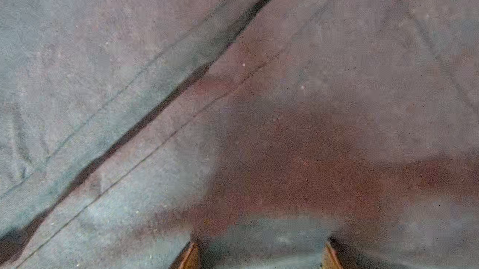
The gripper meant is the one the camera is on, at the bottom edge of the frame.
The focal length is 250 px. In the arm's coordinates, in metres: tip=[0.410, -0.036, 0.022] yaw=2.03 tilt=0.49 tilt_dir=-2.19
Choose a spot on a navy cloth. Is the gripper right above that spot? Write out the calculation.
Navy cloth: pixel (100, 54)
Spot straight below the gripper: (260, 256)
Offset right in the picture: about -0.077 m
Offset up in the picture: about 0.077 m
Picture right, in the arm's axes = (cos(yaw), sin(yaw)) = (cos(2.03), sin(2.03)) = (-0.443, 0.896)
Picture up, in the arm's axes = (-sin(yaw), cos(yaw)) = (-0.896, -0.443)
Move = offset right * picture right + offset up * picture up = -0.077 * (-0.443, 0.896) + 0.077 * (-0.896, -0.443) = (-0.035, -0.103) m
Goal = tip + move = (0.410, -0.036) + (-0.035, -0.103) = (0.375, -0.139) m
Length of the move = sqrt((-0.035)^2 + (-0.103)^2) = 0.109 m
Lined up (within 0.02 m)? 0.109 >= 0.02, so no
